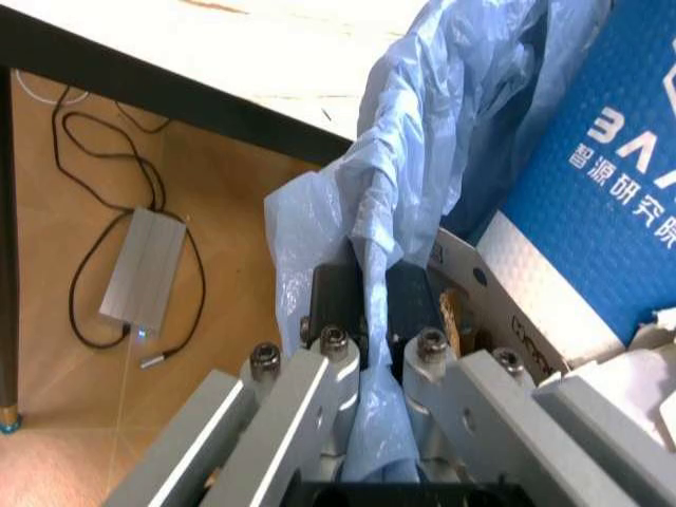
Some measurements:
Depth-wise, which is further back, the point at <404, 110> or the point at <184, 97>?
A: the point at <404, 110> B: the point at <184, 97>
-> B
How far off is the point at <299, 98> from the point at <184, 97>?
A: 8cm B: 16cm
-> A
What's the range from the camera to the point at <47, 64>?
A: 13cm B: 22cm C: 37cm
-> B
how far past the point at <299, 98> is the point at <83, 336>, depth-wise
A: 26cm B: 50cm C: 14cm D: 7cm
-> B
